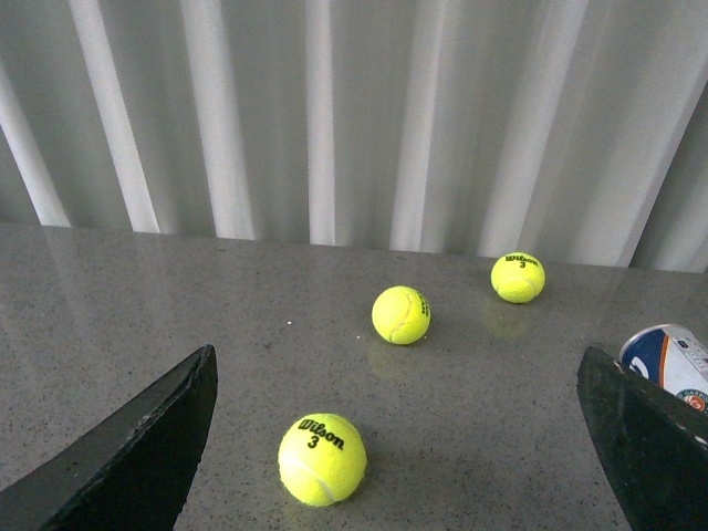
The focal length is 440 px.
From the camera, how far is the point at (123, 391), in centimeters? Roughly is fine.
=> 43
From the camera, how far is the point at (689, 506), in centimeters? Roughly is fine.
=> 7
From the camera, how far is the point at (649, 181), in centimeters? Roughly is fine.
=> 62
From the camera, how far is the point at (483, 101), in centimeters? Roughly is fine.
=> 60
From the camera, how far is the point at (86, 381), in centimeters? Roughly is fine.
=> 44
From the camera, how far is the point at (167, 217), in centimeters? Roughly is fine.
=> 72
